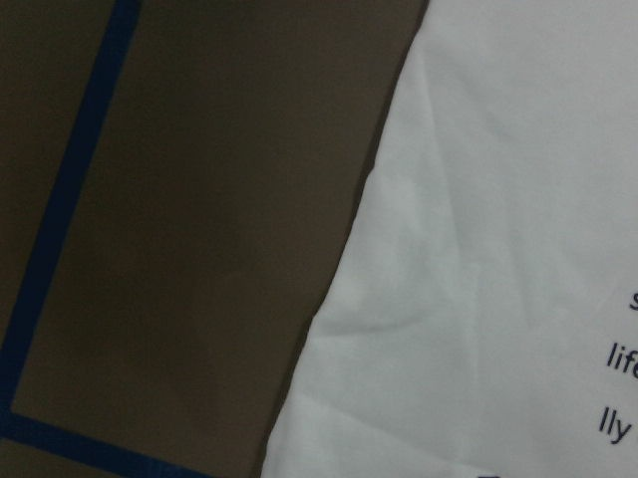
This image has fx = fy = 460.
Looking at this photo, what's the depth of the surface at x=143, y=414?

16.7 cm

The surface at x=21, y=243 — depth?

16.7 cm

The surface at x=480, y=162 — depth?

16.5 cm

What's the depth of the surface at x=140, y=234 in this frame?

16.7 cm

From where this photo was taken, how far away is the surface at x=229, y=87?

16.6 cm

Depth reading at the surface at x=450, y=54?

16.5 cm

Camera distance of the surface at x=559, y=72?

16.6 cm

